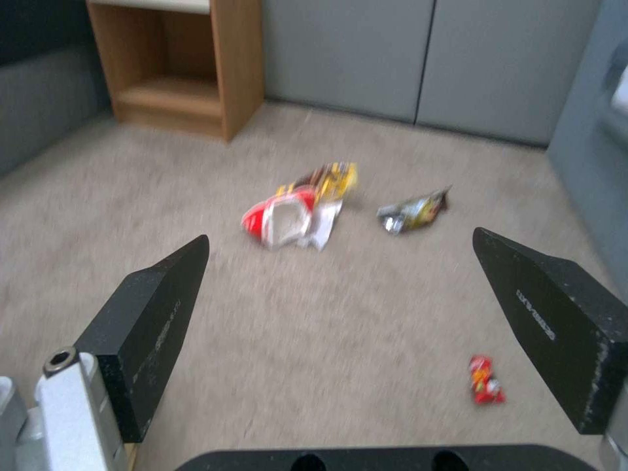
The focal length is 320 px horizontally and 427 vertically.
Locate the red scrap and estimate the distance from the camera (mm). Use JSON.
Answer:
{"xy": [483, 379], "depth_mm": 441}

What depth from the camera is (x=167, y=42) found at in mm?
1110

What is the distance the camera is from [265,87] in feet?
3.659

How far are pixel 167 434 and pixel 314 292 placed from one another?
262 mm

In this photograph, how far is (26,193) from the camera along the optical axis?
28.03 inches

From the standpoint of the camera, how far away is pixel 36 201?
2.278 feet

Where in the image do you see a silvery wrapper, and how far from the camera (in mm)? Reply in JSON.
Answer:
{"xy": [411, 211], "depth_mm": 687}

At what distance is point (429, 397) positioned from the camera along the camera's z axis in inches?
16.65

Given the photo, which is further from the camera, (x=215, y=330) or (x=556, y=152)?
(x=556, y=152)

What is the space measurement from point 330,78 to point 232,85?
0.330 m

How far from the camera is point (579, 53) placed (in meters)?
0.806

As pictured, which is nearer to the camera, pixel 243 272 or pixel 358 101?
pixel 243 272

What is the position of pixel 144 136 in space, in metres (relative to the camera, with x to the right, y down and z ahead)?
(-0.492, -0.215, 0.913)

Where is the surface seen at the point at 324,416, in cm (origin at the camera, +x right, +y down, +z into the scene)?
(1.1, 17.2, 40.2)

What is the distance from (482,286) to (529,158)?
519 millimetres

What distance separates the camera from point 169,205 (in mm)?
705

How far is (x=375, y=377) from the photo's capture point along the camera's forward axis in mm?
439

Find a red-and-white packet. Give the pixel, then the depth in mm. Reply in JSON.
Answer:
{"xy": [281, 220], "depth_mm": 629}

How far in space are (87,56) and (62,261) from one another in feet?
1.882

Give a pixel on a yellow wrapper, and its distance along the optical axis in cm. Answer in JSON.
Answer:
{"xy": [331, 177], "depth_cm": 69.5}

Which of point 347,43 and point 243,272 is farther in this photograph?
point 347,43
